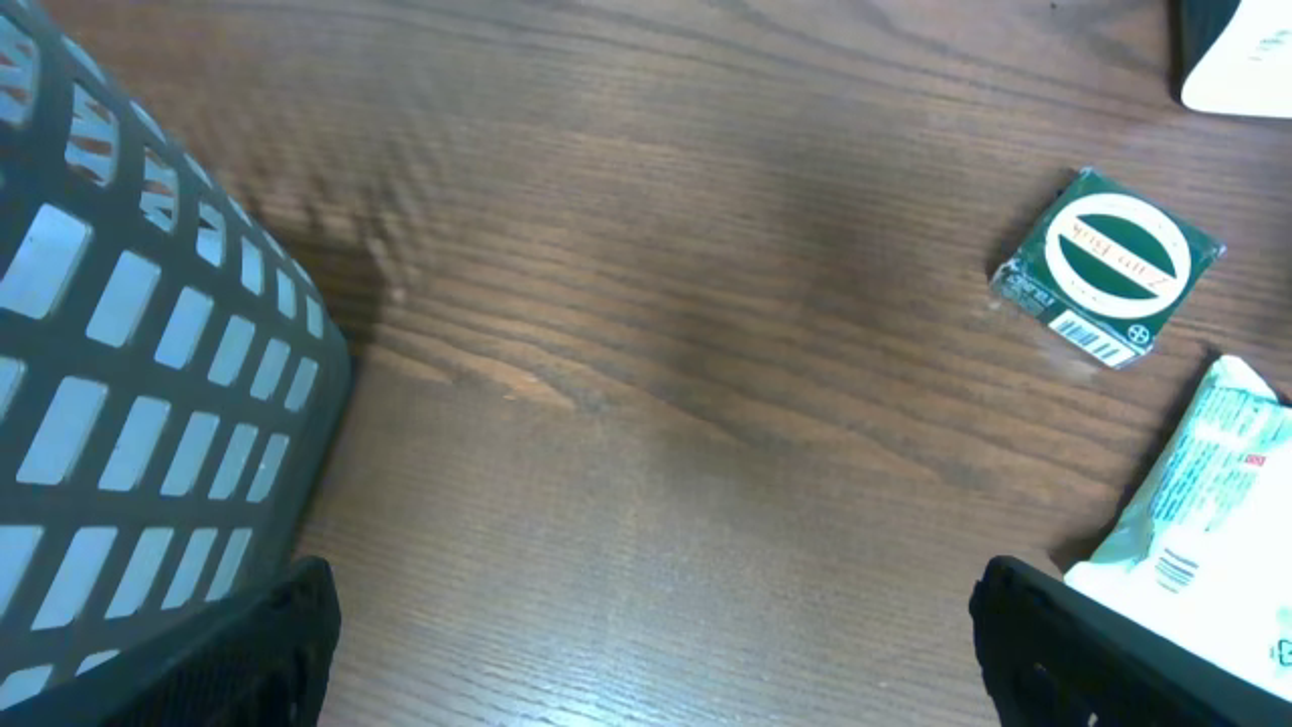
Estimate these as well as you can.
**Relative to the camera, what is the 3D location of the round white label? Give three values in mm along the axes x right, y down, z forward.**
212, -34, 268

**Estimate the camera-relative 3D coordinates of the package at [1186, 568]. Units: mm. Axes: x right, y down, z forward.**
215, 81, 260

